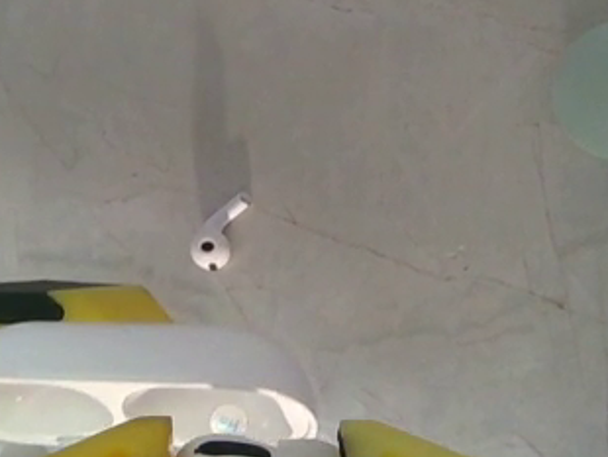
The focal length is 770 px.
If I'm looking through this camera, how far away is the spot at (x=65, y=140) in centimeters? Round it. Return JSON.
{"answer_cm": 34}
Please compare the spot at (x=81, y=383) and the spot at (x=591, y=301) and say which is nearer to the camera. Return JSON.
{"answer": "spot at (x=81, y=383)"}
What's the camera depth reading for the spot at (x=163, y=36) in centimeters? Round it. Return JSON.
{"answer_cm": 31}
